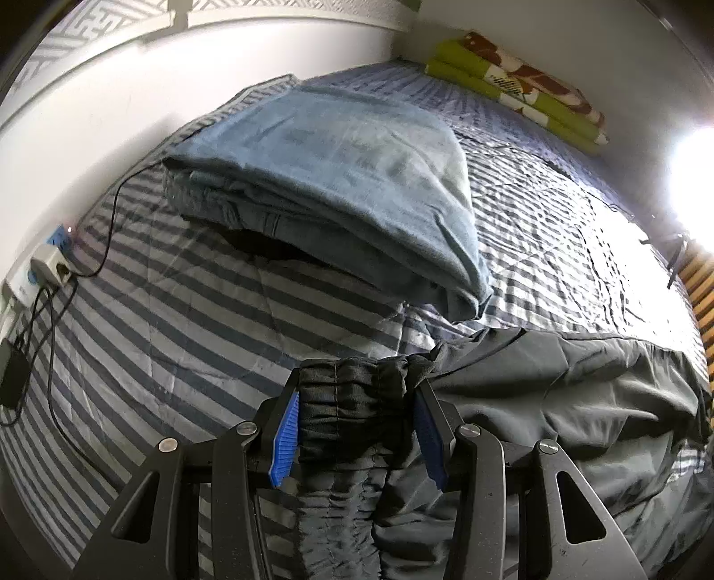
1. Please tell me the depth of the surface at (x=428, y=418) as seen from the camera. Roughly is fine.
Roughly 9 cm
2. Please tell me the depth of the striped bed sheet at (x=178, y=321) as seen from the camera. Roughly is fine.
Roughly 18 cm
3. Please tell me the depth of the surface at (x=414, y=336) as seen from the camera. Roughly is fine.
Roughly 20 cm
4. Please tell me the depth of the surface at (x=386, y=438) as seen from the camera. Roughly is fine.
Roughly 11 cm
